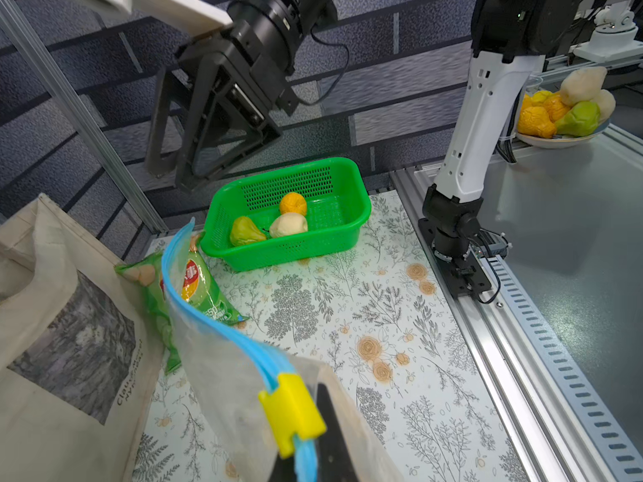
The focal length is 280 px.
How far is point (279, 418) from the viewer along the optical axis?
0.07 meters

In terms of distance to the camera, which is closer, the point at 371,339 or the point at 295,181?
the point at 371,339

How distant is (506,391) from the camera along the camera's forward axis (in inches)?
16.42

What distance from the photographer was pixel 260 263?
0.64m

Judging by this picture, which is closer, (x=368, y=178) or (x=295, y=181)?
(x=295, y=181)

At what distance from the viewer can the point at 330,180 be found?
0.76m

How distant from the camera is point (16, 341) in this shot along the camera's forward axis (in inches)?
11.06

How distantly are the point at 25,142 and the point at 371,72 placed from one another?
733mm

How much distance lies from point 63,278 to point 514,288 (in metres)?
0.68

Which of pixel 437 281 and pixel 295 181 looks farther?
pixel 295 181

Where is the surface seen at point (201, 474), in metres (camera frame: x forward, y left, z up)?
(0.401, 0.172, -0.311)

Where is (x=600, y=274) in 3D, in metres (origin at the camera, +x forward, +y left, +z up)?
(0.510, -0.473, -0.053)

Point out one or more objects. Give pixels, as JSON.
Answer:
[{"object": "yellow slider", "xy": [292, 413]}]

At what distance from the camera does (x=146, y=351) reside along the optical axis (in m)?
0.50

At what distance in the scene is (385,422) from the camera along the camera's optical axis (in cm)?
41.2

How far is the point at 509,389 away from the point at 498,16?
45.1 centimetres

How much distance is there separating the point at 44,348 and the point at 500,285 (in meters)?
0.63

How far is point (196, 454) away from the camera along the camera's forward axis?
1.377 feet
